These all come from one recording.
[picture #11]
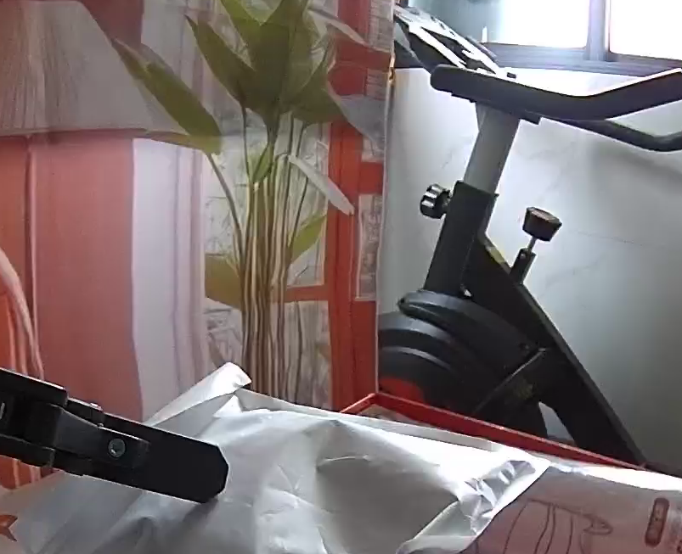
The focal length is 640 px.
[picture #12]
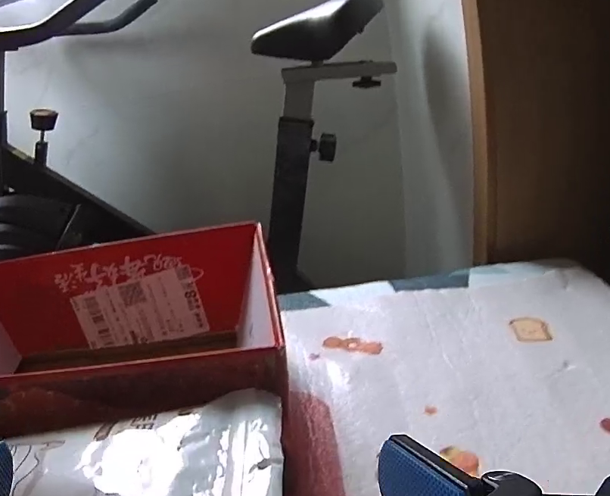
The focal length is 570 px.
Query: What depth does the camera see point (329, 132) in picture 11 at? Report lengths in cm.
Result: Its depth is about 77.5 centimetres.
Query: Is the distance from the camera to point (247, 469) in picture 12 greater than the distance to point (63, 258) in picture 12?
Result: no
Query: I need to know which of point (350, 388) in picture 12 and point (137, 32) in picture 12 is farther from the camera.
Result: Point (137, 32) in picture 12, I'd say.
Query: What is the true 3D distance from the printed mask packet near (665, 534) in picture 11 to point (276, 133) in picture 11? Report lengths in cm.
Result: The distance is about 57.3 centimetres.
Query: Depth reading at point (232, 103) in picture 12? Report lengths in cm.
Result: Close to 123.3 centimetres.
